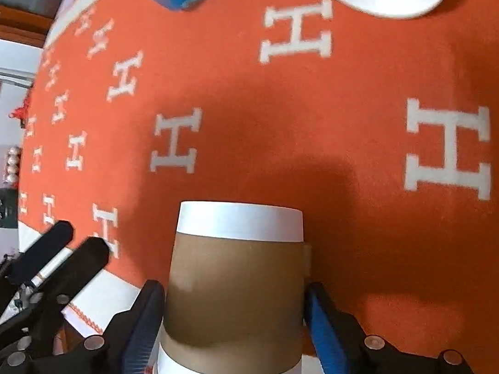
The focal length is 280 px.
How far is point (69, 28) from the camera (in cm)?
35.8
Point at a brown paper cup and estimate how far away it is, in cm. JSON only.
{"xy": [229, 364], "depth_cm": 9.1}
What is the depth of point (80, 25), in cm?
32.6
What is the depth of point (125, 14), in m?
0.249
